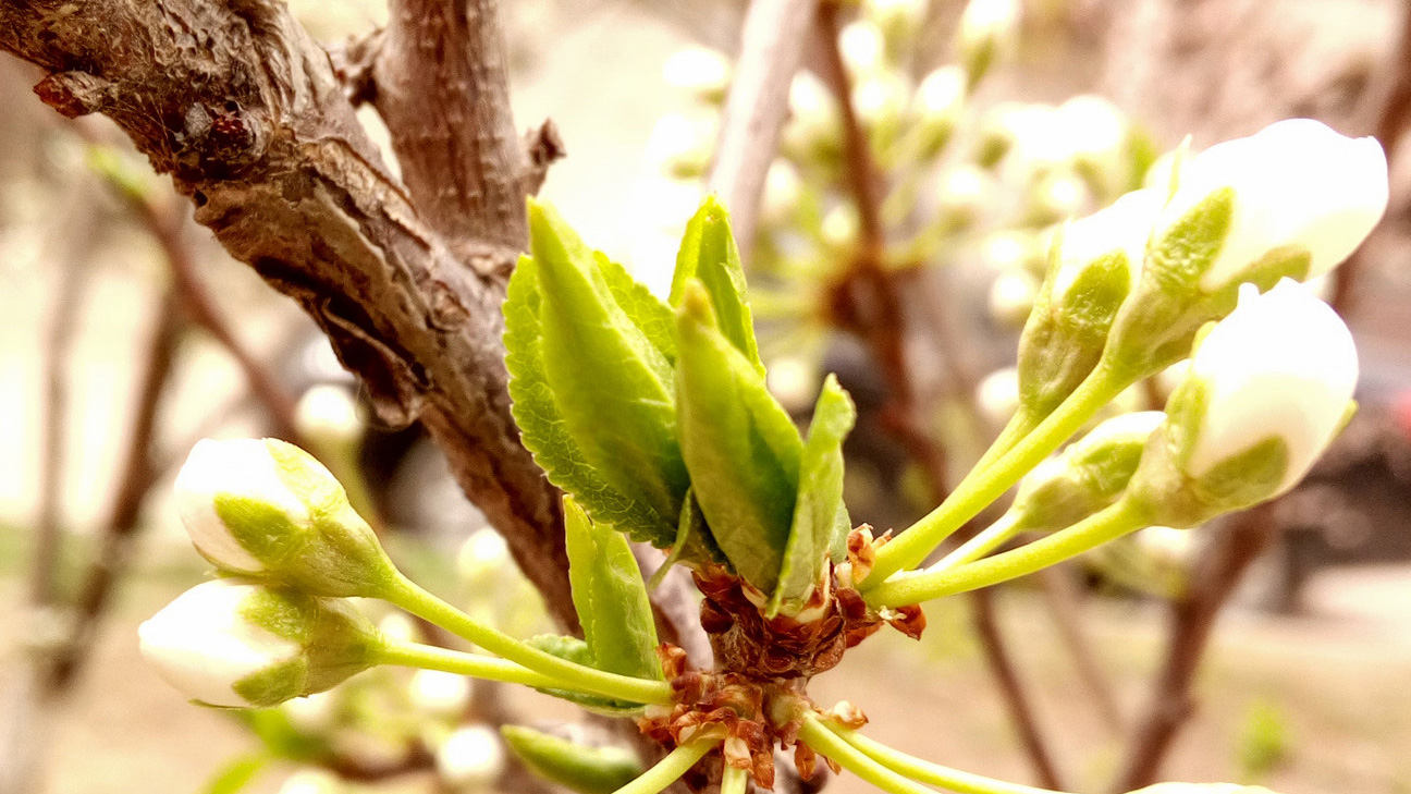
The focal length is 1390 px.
Operator: the depth at the green stem @ (524, 652)?
Robot: around 0.048 m
Operator: Camera-to-flower bud @ (1248, 232) range?
Robot: around 0.046 m
Operator: distance from the flower bud @ (1248, 232) to the point at (306, 268)?
Robot: around 0.033 m
Operator: What's the camera's distance to the green leaf @ (605, 374)?
Robot: around 0.043 m
Operator: How much distance lies between the green stem @ (524, 652) and the green leaf @ (605, 374), point to point?
Robot: around 0.011 m
Operator: For the log: distance between the point at (1095, 245) and the point at (1325, 239)?
Robot: around 0.008 m
Operator: is the point at (1095, 245) closer than 0.12 m to the camera
Yes or no?
Robot: yes
